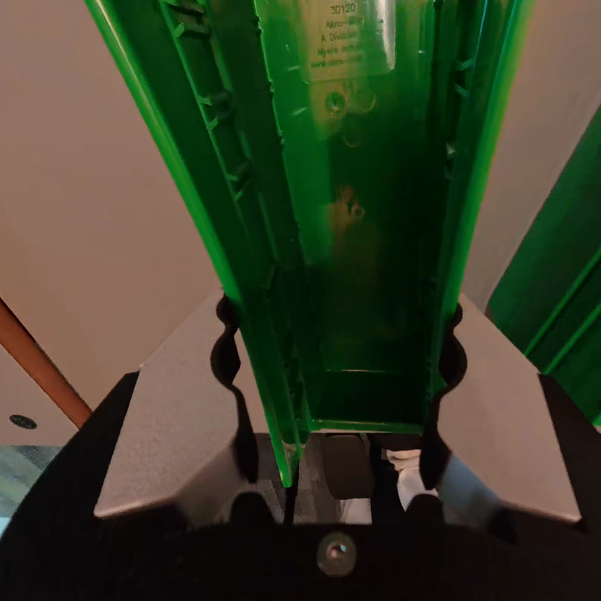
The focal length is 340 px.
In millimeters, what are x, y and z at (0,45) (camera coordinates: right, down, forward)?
(-207, -178, 281)

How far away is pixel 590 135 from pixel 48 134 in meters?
0.425

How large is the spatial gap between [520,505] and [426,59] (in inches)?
6.75

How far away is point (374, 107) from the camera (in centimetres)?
16.5

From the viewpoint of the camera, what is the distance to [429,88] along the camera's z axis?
0.501ft

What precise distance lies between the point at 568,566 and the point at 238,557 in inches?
2.00

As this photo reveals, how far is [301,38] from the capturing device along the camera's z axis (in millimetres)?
159

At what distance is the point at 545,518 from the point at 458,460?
0.64 inches

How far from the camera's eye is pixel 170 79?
10.8cm

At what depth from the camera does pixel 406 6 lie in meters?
0.143

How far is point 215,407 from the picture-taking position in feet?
0.263

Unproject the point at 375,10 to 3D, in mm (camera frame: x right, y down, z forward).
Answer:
(33, -120, 147)

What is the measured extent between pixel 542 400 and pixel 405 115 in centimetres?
14.3

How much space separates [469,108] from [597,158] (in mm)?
201

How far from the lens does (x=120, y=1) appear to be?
94 millimetres

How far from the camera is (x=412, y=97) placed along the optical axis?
0.517 feet

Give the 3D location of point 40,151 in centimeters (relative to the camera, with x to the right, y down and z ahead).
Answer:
(-21.2, -12.1, 32.1)

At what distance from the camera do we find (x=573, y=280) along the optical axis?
0.672 ft
